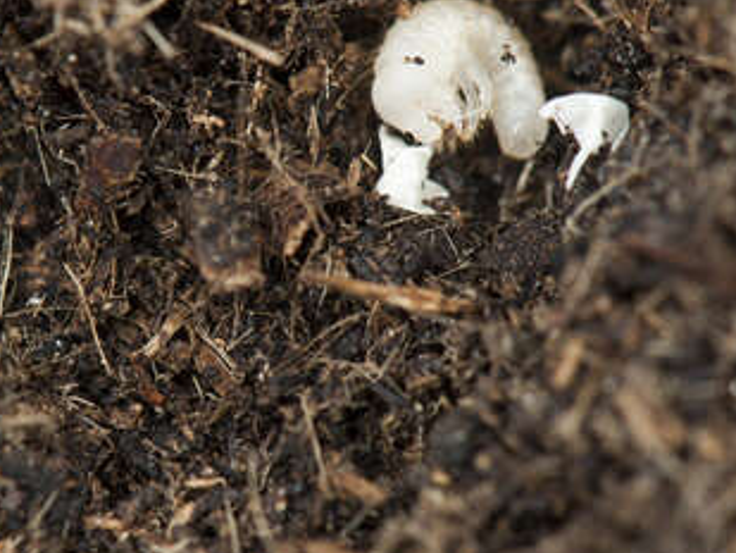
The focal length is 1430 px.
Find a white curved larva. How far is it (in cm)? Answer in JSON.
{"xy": [451, 91], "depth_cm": 7.1}
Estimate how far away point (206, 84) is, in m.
0.070
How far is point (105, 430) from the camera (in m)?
0.069
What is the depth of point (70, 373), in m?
0.070
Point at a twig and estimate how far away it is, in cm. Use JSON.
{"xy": [391, 294], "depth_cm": 6.7}
